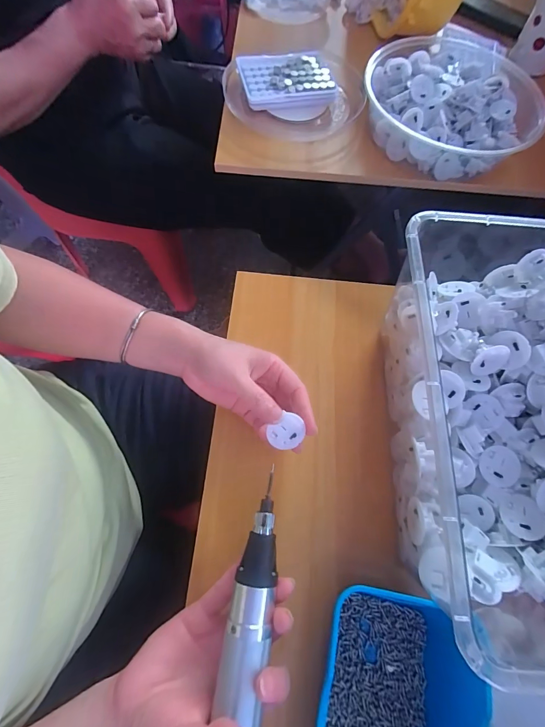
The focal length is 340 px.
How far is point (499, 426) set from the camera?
0.964 ft

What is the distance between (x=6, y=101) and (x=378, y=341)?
63.2 centimetres

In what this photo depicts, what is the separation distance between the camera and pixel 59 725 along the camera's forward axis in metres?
0.260

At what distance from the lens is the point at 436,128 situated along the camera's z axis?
16.57 inches

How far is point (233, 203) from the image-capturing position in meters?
0.629

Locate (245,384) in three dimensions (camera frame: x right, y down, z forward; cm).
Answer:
(-2.1, 1.5, 28.5)

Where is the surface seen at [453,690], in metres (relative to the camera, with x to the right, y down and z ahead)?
(0.140, 0.247, 0.265)

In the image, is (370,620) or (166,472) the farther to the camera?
(166,472)

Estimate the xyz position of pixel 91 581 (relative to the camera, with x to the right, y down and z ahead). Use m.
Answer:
(-0.152, 0.182, 0.308)

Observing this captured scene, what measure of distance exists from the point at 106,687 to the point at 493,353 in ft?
1.301

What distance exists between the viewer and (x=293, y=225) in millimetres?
678

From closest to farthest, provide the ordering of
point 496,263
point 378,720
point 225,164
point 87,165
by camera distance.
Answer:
point 378,720 < point 496,263 < point 225,164 < point 87,165

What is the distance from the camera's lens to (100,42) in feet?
1.624

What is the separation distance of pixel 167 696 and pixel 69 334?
11.44 inches

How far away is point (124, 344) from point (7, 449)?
143 millimetres

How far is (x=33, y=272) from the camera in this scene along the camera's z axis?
0.314m

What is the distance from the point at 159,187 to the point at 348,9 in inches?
20.22

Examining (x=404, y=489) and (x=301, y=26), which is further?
(x=301, y=26)

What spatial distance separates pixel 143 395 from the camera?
40.8 cm

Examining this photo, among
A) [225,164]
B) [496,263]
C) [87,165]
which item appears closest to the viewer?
[496,263]

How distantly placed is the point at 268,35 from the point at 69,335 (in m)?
0.689

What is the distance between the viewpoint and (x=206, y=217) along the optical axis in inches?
26.05

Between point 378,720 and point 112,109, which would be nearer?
point 378,720
